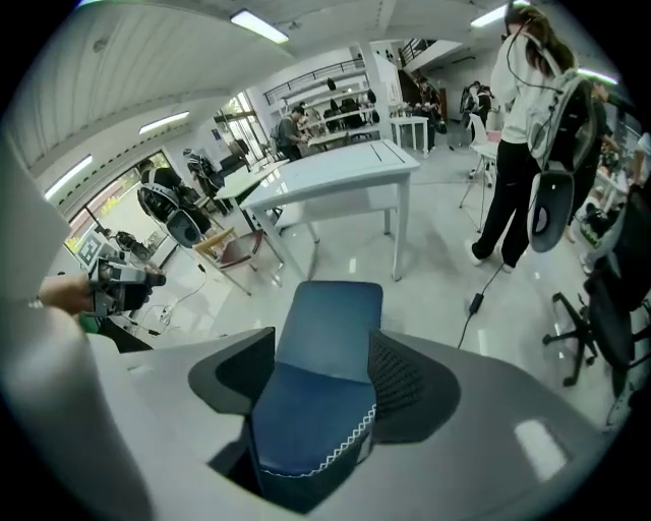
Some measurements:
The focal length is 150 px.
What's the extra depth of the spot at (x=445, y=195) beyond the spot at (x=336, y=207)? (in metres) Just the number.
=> 0.62
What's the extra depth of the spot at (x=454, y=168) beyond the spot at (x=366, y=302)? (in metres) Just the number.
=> 1.16
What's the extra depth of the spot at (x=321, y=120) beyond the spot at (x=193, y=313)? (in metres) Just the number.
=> 0.99
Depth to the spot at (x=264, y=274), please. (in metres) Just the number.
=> 1.50
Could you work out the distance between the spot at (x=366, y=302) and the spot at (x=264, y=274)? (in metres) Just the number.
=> 1.21
